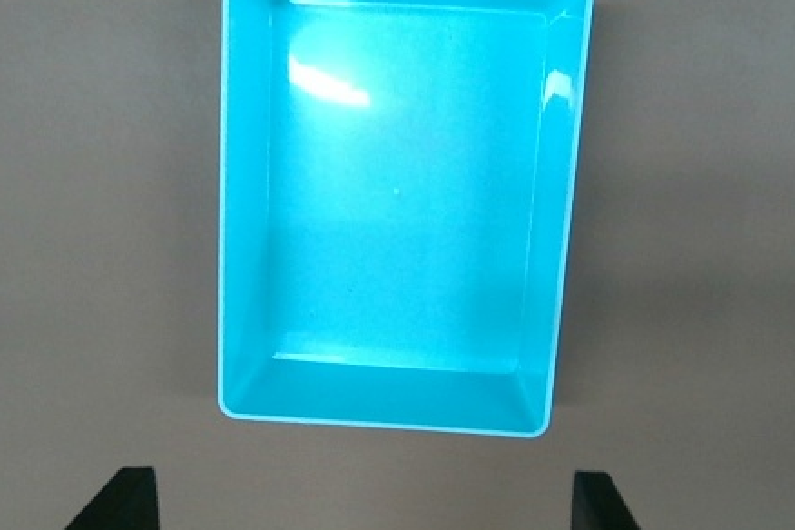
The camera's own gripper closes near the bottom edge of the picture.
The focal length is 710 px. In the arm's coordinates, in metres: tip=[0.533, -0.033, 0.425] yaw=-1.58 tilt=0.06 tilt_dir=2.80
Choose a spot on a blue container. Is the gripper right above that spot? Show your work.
Blue container: pixel (400, 102)
Spot straight below the gripper: (407, 244)
Offset right in the picture ≈ -0.002 m
Offset up in the picture ≈ 0.117 m
Picture right, in the arm's axes = (cos(yaw), sin(yaw)) = (cos(-1.58), sin(-1.58)) = (-0.009, -1.000)
Picture up, in the arm's axes = (-sin(yaw), cos(yaw)) = (1.000, -0.009)
Move = offset right × picture right + offset up × picture up = -0.002 × (-0.009, -1.000) + 0.117 × (1.000, -0.009) = (0.117, 0.001) m
New position = tip + move = (0.533, -0.033) + (0.117, 0.001) = (0.650, -0.032) m
Length of the move = √(0.117² + 0.001²) = 0.117 m
Lined up (within 0.02 m)? 0.117 ≥ 0.02, so no
